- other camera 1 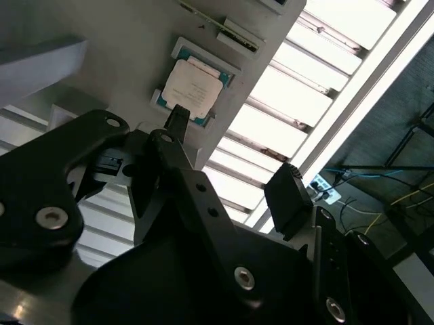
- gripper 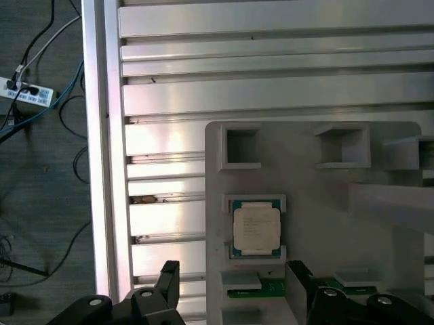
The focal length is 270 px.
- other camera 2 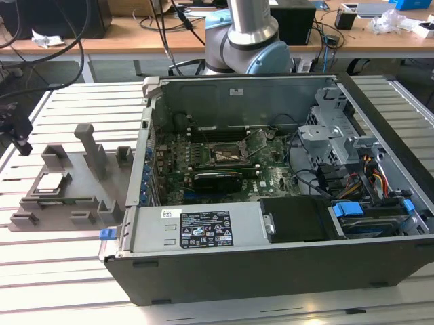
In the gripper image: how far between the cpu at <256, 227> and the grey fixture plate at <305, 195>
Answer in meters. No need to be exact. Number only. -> 0.06
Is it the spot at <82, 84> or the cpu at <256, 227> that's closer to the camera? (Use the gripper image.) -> cpu at <256, 227>
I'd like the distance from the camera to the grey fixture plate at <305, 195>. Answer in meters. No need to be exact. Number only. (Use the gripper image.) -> 0.26
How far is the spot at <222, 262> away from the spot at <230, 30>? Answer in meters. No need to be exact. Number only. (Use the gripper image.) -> 0.23
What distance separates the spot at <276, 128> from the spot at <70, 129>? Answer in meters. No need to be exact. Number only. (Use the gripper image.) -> 1.04
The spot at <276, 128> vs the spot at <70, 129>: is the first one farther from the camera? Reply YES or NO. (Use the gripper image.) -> NO
